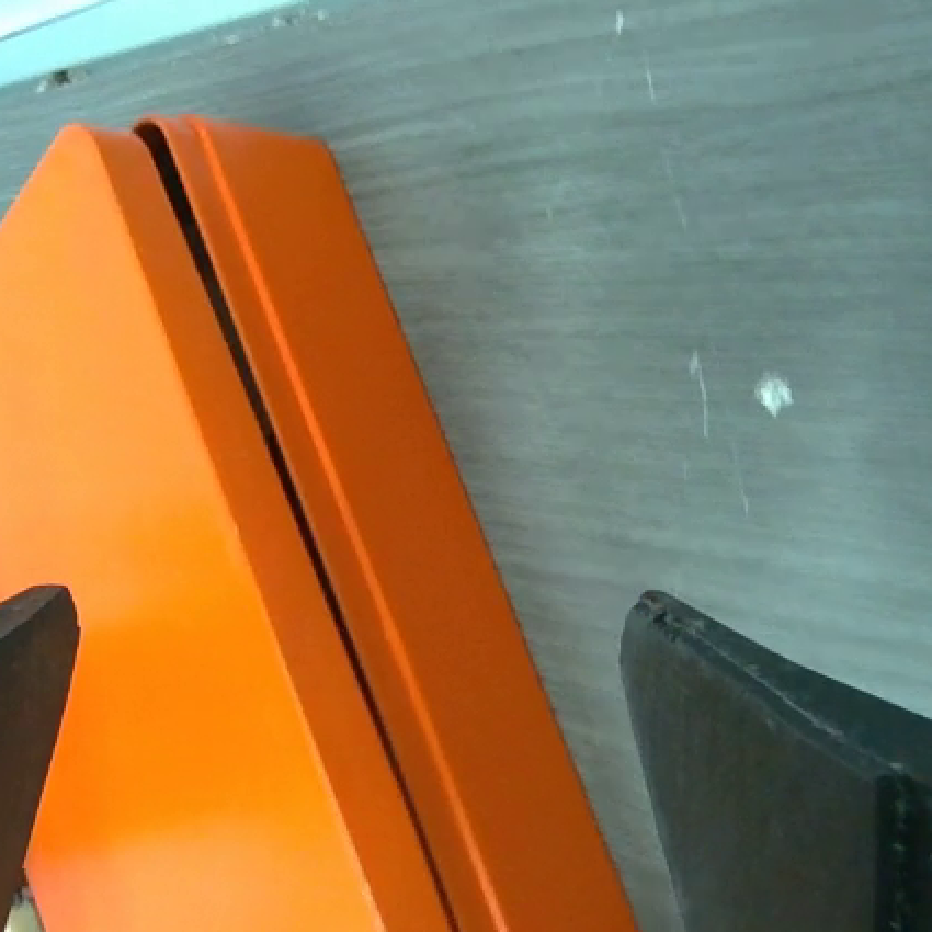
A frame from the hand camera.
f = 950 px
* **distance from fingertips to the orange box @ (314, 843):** 0.094 m
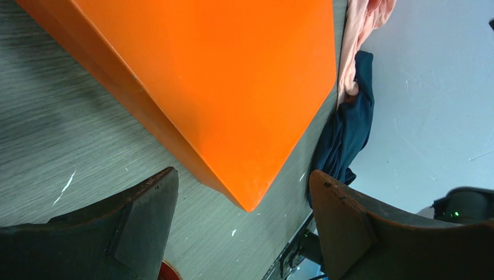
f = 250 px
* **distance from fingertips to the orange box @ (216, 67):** 0.065 m
